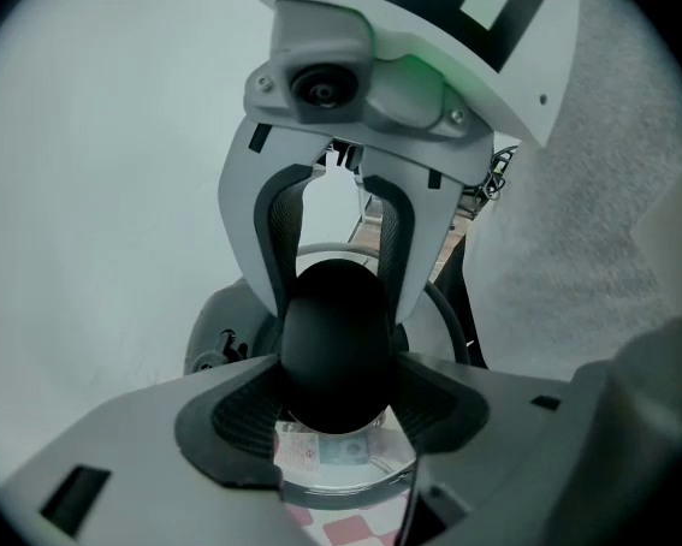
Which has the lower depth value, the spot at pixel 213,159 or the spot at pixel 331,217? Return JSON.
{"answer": "spot at pixel 213,159"}
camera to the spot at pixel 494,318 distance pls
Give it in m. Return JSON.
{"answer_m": 0.308}
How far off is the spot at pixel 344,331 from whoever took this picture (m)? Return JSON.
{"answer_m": 0.089}
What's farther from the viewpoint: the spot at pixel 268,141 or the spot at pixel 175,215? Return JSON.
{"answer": "spot at pixel 175,215"}
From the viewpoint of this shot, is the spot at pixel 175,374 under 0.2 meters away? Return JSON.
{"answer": false}
